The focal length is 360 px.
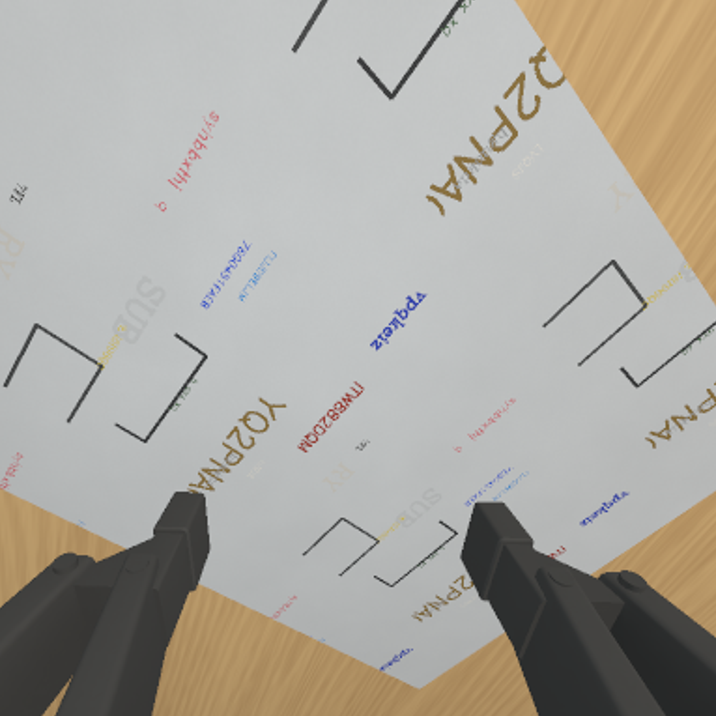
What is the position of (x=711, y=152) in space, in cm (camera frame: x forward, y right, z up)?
(12.8, 9.6, 5.3)

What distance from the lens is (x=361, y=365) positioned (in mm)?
124

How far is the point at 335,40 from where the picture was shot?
10.1cm

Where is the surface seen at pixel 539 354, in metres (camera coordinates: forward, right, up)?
(0.135, 0.060, -0.003)

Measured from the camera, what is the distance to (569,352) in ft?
0.450

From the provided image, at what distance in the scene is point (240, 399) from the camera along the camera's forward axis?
118 mm

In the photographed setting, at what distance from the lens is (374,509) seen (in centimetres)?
14.1

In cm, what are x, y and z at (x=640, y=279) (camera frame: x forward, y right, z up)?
(13.5, 8.7, 2.0)

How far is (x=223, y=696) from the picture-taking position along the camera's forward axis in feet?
0.518

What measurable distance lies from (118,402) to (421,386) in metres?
0.105

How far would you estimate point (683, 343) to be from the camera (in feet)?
0.474

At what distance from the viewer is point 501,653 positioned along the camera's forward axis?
0.597 ft

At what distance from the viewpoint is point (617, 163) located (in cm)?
12.3
